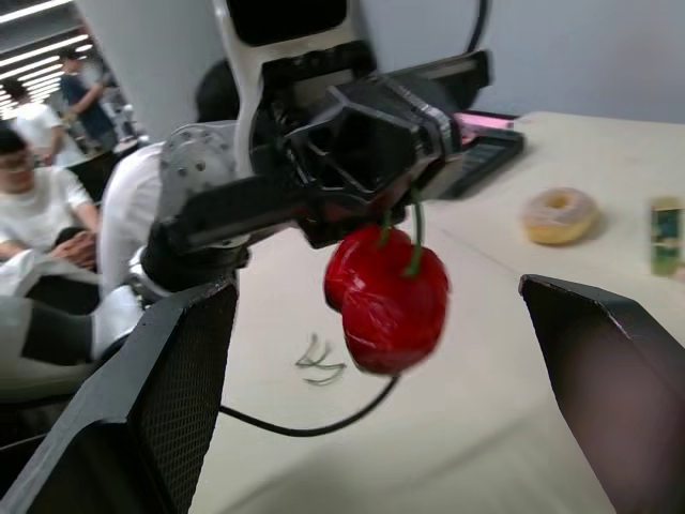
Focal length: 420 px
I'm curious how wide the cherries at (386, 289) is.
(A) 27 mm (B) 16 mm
A

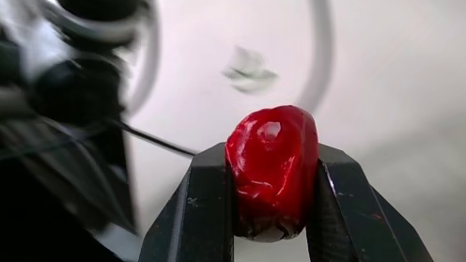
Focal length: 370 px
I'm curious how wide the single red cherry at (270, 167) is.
17 mm

